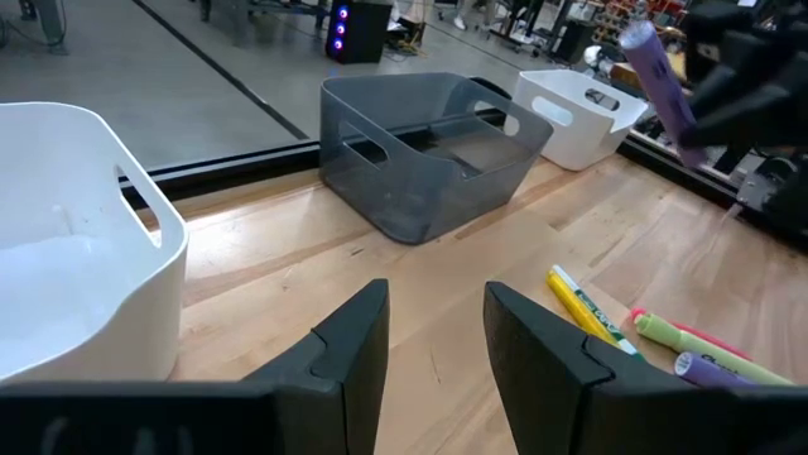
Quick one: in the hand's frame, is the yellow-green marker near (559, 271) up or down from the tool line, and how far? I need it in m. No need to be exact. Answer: down 0.09 m
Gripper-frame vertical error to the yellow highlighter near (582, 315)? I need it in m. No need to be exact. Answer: down 0.11 m
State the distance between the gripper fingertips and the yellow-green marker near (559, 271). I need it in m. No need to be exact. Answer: approximately 0.25 m
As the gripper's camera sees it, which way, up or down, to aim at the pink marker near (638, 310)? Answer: down
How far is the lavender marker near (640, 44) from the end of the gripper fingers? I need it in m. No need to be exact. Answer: approximately 0.22 m
